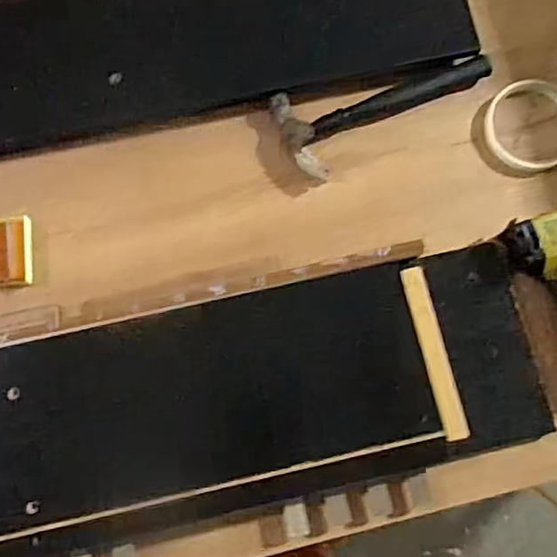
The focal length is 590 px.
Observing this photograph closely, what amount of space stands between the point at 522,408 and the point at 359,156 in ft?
0.90

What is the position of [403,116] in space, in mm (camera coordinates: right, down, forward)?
(121, -159, 604)

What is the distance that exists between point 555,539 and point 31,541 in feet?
4.19

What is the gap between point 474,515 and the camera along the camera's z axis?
4.778 feet

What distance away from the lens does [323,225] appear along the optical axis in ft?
1.87

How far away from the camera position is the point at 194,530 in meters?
0.50

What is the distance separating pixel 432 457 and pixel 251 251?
24.6cm

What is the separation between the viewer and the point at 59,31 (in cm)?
57.7

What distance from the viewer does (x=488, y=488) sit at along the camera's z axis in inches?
21.07

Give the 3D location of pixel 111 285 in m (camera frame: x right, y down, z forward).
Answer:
(-0.159, 0.007, 0.552)

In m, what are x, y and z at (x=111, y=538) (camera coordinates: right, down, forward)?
(-0.143, 0.223, 0.488)

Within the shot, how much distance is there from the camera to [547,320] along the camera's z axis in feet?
1.81

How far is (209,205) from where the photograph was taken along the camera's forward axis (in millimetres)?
574

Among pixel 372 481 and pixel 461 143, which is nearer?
pixel 372 481

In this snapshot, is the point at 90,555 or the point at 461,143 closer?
the point at 90,555

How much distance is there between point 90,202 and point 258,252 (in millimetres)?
167

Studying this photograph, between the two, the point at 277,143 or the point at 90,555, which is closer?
the point at 90,555

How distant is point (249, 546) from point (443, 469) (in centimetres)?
18.1

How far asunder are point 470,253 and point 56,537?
436 mm

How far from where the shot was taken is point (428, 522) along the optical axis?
4.766 ft

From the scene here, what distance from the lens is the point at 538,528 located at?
1.39m
